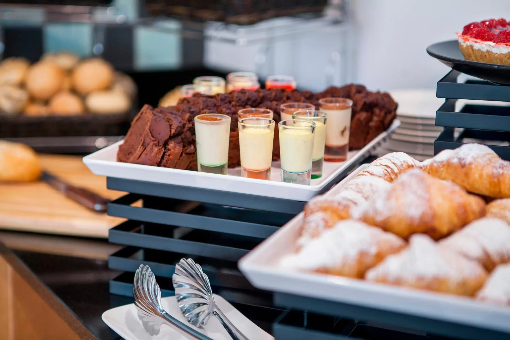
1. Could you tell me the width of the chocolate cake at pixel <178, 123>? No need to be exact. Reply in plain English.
About 90 mm.
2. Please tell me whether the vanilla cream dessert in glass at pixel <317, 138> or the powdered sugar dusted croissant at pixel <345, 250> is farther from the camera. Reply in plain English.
It would be the vanilla cream dessert in glass.
